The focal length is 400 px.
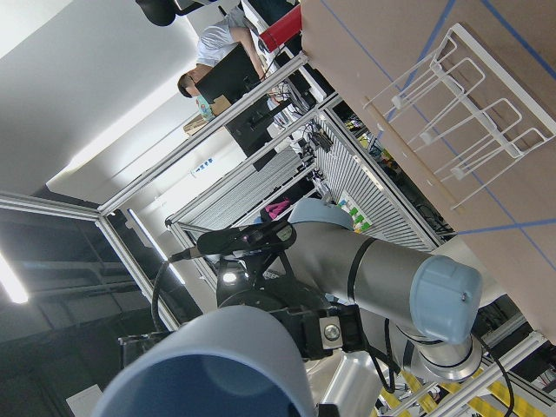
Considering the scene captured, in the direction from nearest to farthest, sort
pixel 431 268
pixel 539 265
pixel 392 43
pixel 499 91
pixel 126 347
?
1. pixel 126 347
2. pixel 431 268
3. pixel 499 91
4. pixel 392 43
5. pixel 539 265

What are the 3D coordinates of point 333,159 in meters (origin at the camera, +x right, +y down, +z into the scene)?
(0.333, -0.289, 2.422)

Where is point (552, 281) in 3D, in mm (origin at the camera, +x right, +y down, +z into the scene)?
(632, 170, 918)

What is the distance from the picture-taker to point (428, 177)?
66.2 centimetres

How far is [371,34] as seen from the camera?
2.931ft

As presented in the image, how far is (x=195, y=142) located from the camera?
4.613 feet

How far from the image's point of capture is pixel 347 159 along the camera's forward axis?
6.884 ft

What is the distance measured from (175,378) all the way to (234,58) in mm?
2122

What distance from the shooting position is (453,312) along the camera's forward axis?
39.0 cm

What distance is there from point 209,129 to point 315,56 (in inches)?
17.16

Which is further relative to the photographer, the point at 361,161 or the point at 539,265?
the point at 361,161

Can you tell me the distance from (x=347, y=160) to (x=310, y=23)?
993 millimetres

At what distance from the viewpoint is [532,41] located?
521mm

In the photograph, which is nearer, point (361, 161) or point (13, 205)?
point (13, 205)

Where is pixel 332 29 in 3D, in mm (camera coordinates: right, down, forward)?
(143, -469, 1060)

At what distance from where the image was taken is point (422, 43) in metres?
0.744

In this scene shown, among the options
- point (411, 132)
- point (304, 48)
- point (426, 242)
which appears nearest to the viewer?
point (411, 132)

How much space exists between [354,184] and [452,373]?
1785 millimetres

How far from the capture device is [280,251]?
0.386 meters

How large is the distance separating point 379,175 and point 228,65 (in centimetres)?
99.2

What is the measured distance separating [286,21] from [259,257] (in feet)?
3.502

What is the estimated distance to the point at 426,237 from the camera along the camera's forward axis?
1792 millimetres

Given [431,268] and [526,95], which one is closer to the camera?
[431,268]
